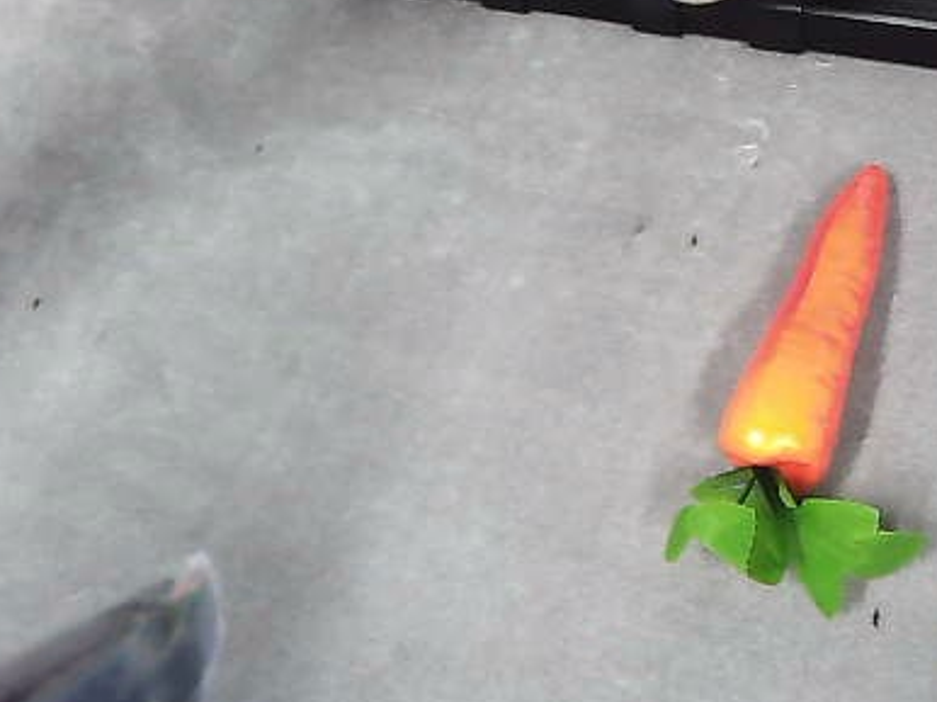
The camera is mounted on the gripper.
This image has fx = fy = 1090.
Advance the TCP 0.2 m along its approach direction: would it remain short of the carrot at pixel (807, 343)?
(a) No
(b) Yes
(b) Yes

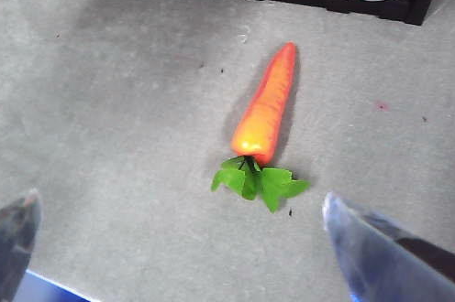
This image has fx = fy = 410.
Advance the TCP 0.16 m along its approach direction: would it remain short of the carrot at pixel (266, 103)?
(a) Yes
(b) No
(a) Yes

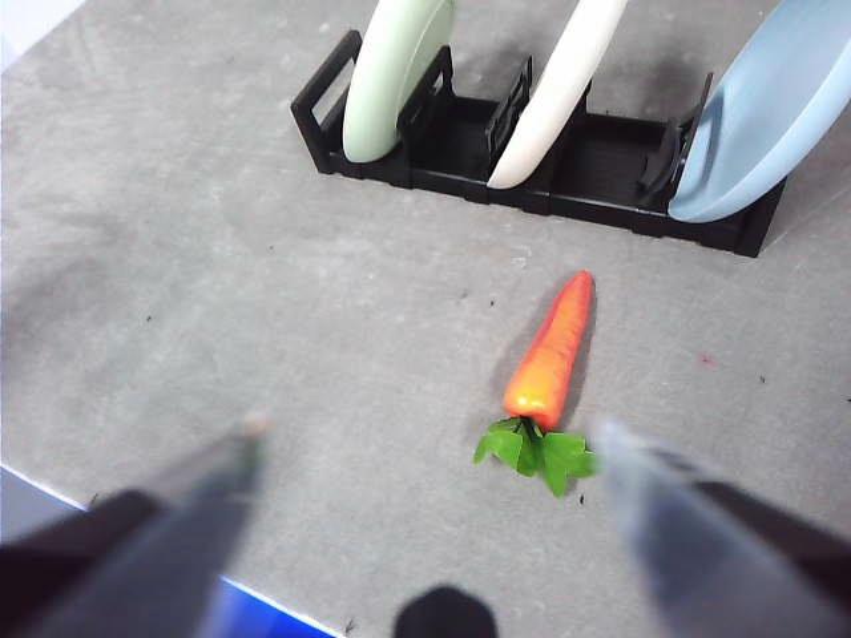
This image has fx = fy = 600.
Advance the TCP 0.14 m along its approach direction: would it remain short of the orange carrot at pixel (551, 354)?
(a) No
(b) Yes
(b) Yes

